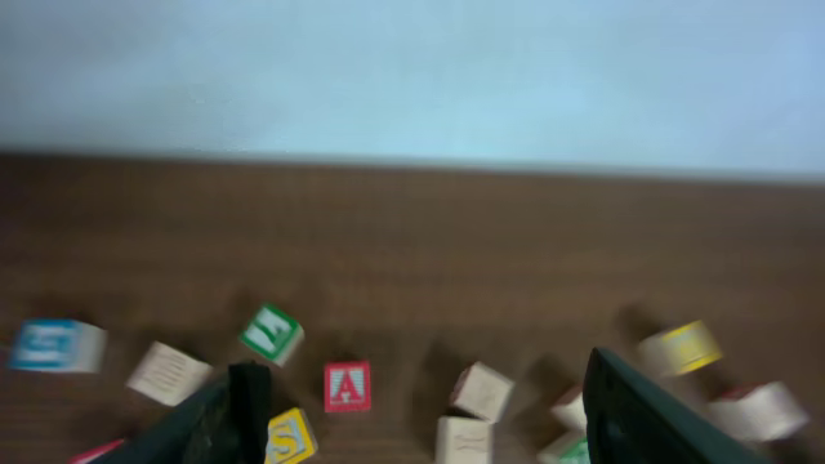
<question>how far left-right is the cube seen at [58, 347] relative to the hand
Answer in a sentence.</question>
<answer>To line the gripper up with the cube seen at [58, 347], it needs to move 9.2 in left.</answer>
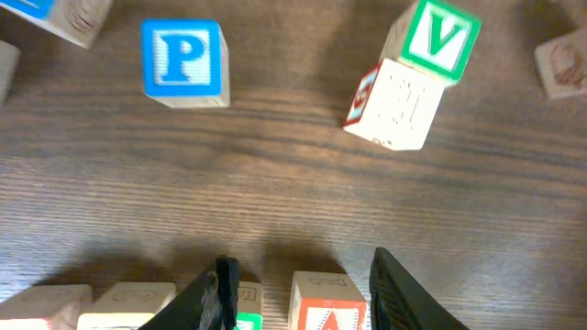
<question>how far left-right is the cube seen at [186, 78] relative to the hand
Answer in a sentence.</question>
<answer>To line the gripper up with the cube seen at [186, 78], it needs to move 1.7 in left.</answer>
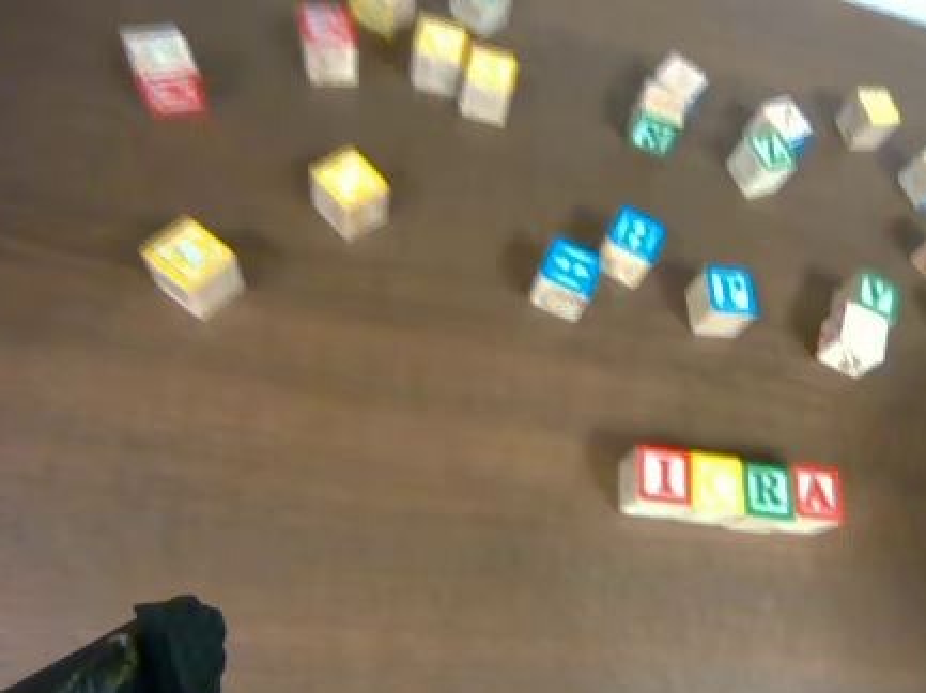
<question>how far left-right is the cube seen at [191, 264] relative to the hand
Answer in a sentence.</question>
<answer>To line the gripper up with the cube seen at [191, 264], it needs to move 7.3 in left.</answer>
